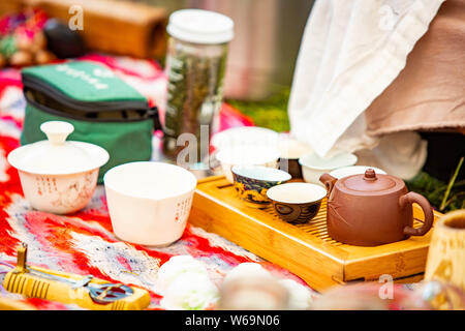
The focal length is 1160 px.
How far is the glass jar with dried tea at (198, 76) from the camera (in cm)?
135.8
